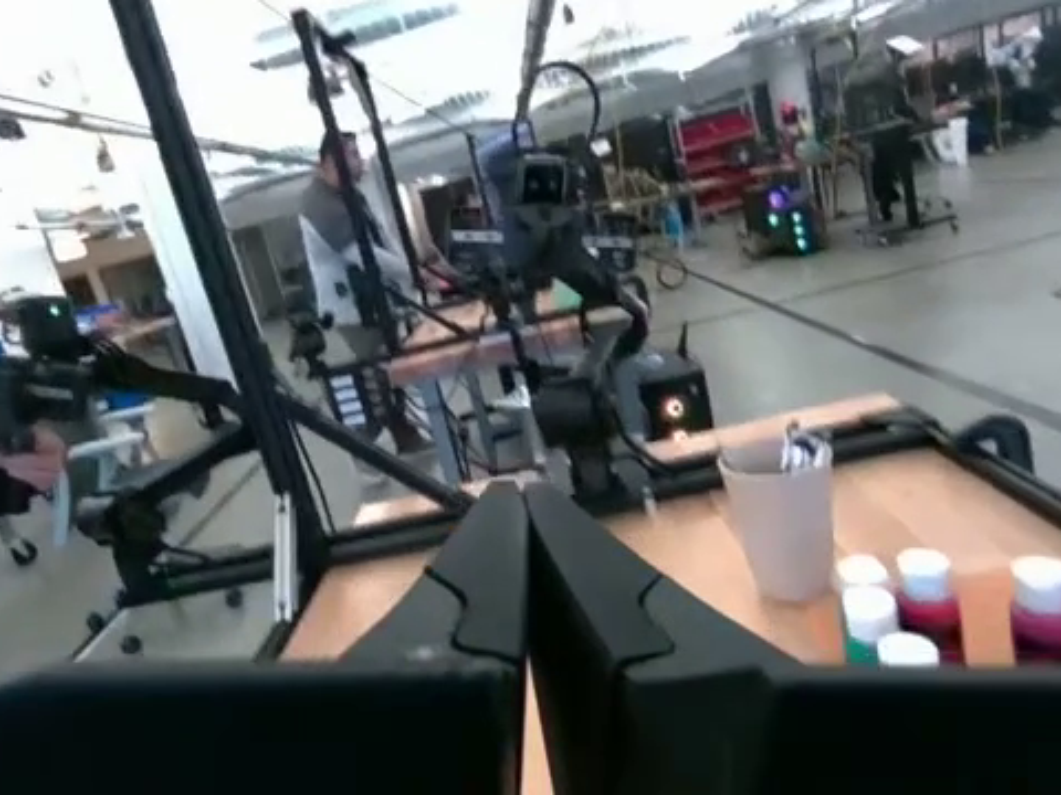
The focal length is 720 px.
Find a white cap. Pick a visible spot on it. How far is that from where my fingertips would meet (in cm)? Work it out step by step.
Where the fingertips would meet: pixel (528, 514), depth ≈ 10.9 cm
White cap: pixel (1044, 595), depth ≈ 39.3 cm
Forward = object depth - fingertip depth = 39.3 - 10.9 = 28.4 cm
Right of the fingertips ≈ 31.3 cm
Down from the fingertips ≈ 9.4 cm
Distance = √(forward² + right² + down²) = √(28.4² + 31.3² + 9.4²) = 43.3 cm
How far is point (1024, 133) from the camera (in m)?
5.396
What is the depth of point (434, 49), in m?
4.777
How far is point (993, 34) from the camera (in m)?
5.242
